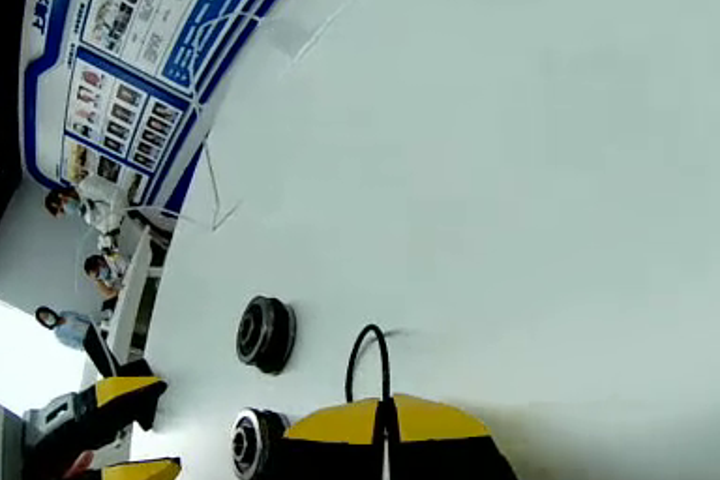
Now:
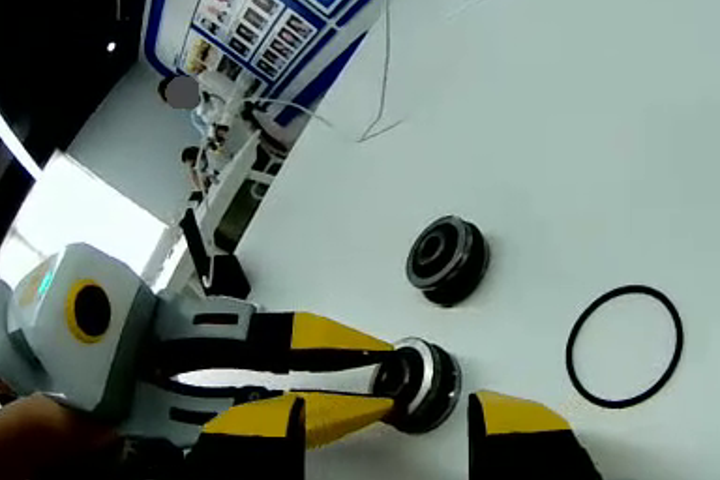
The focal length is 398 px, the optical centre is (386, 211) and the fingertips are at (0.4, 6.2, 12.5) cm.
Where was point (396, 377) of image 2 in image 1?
[240, 446]
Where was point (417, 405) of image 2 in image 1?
[256, 467]
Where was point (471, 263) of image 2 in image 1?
[278, 334]
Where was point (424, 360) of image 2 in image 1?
[254, 427]
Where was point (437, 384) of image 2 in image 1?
[267, 445]
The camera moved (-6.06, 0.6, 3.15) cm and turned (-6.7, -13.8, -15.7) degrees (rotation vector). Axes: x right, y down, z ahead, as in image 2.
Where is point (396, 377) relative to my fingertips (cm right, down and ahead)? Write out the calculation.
Same point in image 1: (240, 446)
Lens distortion: too large to triangulate
Depth by eye ≈ 16.0 cm
Right of the camera ≈ 0.4 cm
Down from the camera ≈ 7.1 cm
From the fingertips = (right, down, depth) − fingertips = (0.4, 7.1, 16.0) − (0.4, 6.2, 12.5) = (0.0, 0.9, 3.5) cm
If I closed now, would that point be between the fingertips? no
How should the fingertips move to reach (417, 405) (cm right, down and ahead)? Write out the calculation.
Same point in image 1: (256, 467)
Lens distortion: too large to triangulate
Depth by eye ≈ 14.6 cm
Right of the camera ≈ 1.2 cm
Down from the camera ≈ 7.8 cm
From the fingertips = (right, down, depth) − fingertips = (1.2, 7.8, 14.6) − (0.4, 6.2, 12.5) = (0.8, 1.6, 2.1) cm
If I closed now, would that point be between the fingertips? no
